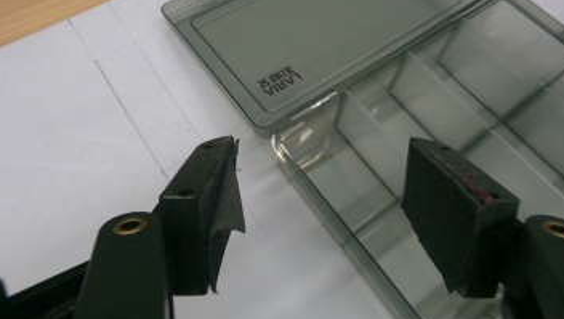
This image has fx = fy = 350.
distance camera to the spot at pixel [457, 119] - 19.8 cm
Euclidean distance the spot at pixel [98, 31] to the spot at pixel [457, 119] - 25.7 cm
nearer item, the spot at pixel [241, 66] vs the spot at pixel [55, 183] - the spot at pixel [55, 183]
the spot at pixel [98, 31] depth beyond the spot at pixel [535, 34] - 3.5 cm
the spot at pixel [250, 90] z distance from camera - 23.8 cm
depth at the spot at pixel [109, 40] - 25.5 cm
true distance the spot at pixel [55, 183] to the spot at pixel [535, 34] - 32.0 cm
